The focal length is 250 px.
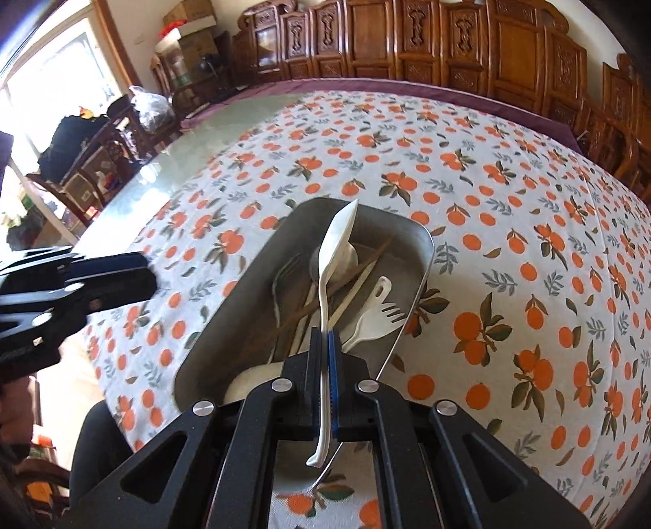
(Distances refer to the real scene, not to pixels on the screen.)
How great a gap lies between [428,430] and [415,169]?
0.315 m

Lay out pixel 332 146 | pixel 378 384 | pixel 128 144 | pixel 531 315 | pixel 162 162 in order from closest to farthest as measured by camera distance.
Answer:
pixel 378 384 → pixel 531 315 → pixel 332 146 → pixel 162 162 → pixel 128 144

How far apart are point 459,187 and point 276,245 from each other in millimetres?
234

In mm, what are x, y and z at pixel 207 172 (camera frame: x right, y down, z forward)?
(-221, -194, 411)

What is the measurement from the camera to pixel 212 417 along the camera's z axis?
2.43 inches

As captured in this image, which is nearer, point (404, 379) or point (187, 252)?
point (404, 379)

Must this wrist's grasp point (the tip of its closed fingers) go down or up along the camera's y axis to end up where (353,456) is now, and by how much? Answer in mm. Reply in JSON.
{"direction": "down", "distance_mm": 95}

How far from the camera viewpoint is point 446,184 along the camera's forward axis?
0.274 m

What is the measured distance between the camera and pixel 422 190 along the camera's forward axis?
27.4 cm

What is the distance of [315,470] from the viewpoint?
142mm

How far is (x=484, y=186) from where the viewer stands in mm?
261

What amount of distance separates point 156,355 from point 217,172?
329 millimetres

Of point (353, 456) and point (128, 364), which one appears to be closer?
point (353, 456)

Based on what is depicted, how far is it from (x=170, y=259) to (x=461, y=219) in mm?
367

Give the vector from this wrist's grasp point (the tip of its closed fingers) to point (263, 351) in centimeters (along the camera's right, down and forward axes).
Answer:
(-5.2, 2.9, 7.2)

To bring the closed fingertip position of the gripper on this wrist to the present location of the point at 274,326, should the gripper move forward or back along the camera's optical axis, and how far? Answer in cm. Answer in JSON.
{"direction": "forward", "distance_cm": 8.3}

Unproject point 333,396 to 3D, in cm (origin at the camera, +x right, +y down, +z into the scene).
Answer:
(0.3, 4.1, 7.8)

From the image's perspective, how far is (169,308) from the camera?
0.251m

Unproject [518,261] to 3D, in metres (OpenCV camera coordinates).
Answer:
(0.198, -0.014, 0.199)

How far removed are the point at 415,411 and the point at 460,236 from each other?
211mm

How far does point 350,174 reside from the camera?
1.029 ft

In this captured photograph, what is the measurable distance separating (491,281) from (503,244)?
5.3 centimetres

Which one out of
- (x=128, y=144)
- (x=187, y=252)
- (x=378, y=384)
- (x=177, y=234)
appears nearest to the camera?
(x=378, y=384)

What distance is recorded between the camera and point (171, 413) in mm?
182

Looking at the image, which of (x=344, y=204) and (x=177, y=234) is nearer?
(x=344, y=204)

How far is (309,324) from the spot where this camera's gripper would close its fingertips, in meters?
0.075

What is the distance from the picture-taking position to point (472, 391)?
0.152 m
